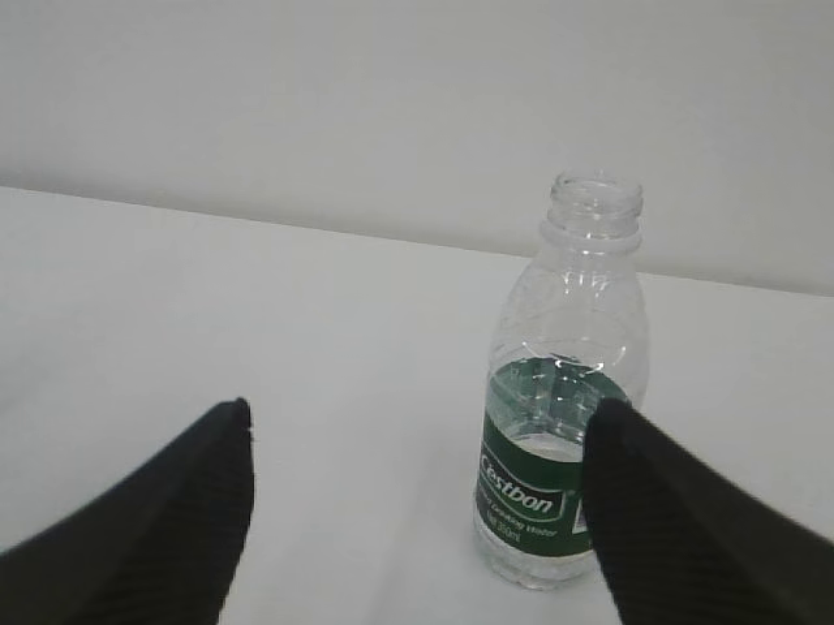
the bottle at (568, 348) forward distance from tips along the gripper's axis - 8.9cm
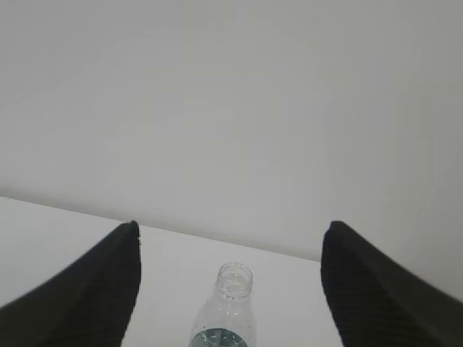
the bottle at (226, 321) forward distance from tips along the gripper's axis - 10.8cm
